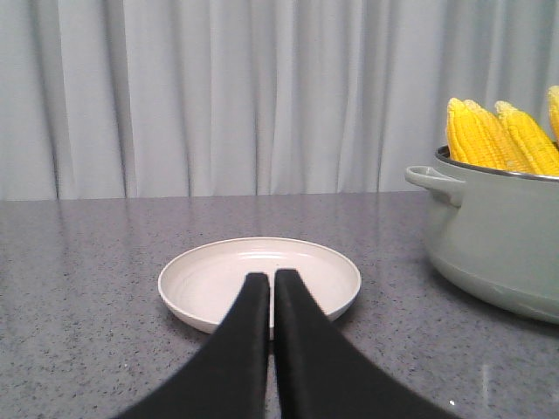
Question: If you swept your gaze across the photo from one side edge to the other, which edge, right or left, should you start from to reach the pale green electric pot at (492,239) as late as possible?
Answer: left

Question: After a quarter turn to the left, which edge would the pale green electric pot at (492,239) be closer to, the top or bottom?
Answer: top

